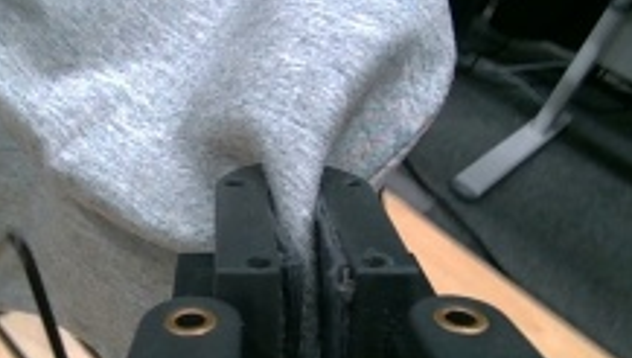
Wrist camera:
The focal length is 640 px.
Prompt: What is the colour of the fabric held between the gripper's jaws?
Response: The fabric is grey.

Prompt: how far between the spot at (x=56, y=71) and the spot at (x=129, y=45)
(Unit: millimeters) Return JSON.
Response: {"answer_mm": 21}

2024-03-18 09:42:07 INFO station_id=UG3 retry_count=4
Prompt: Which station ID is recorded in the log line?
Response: The recorded station ID is UG3.

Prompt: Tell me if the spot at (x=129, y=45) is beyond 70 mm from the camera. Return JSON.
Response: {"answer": true}

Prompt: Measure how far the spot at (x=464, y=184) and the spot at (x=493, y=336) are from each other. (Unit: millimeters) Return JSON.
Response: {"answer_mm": 1425}

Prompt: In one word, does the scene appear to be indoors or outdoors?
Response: Indoors

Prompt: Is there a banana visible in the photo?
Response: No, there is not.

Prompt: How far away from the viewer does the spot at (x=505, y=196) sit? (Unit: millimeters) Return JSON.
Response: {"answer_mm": 1502}

